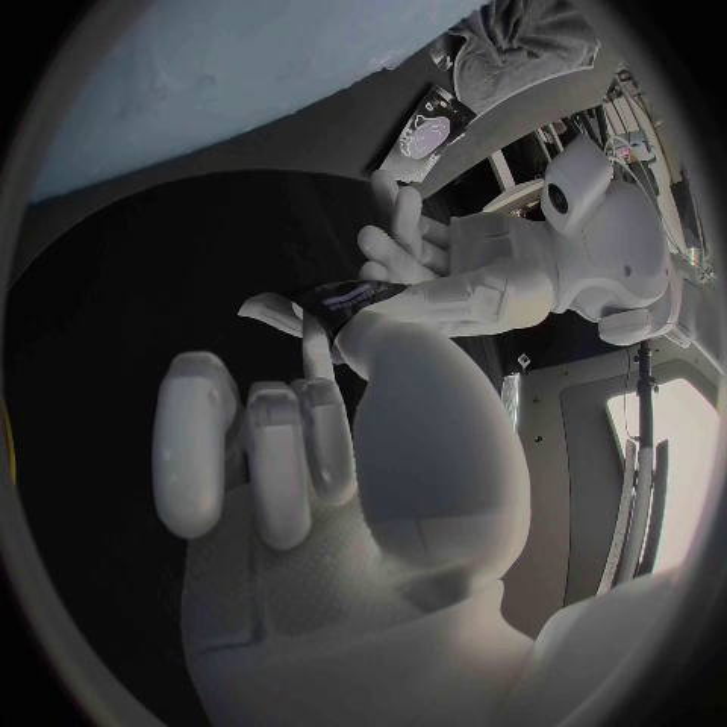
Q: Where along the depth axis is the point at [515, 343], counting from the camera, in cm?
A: 226.7 cm
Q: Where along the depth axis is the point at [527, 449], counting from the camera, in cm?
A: 143.9 cm
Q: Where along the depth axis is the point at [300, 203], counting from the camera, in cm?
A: 60.3 cm
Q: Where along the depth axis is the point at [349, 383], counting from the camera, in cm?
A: 67.5 cm
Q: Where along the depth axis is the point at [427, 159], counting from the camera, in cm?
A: 30.9 cm
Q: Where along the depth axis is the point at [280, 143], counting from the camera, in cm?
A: 18.5 cm
